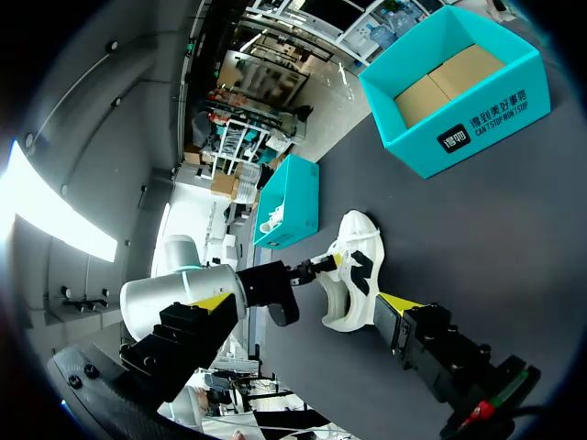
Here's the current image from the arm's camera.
> Who's closer to the camera, the shoe seen at <353, 276> or the surface at <204, 134>?
The shoe seen at <353, 276>
> At what distance from the camera does the surface at <301, 141> appear in cm?
332.6 cm
> How far does the camera sit from the surface at <437, 118> in cm?
20.0 cm
> Give me the depth of the surface at <410, 286>. (Unit: cm)
32.9 cm
> What's the depth to the surface at <182, 98> in cm?
260.0 cm
> the depth at the surface at <423, 197> in cm?
34.4 cm
